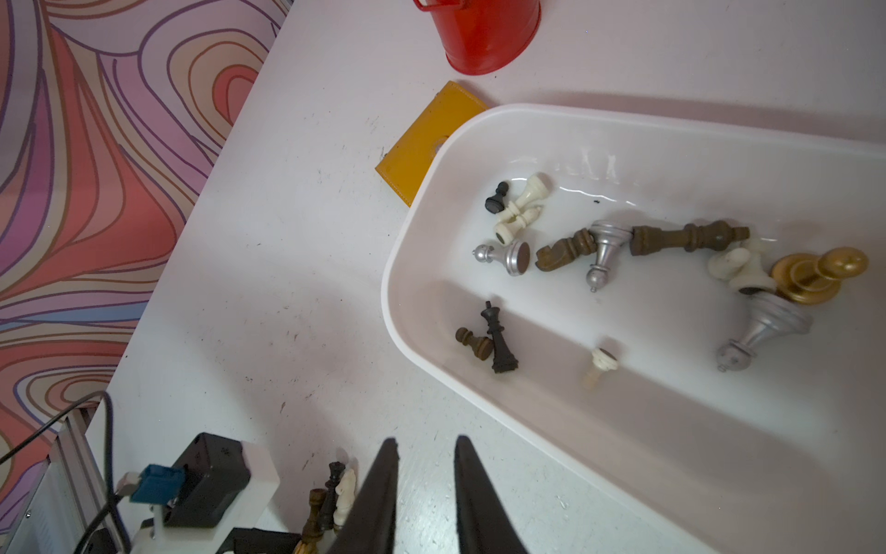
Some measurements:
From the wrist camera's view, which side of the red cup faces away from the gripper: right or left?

right

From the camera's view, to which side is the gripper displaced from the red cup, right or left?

left

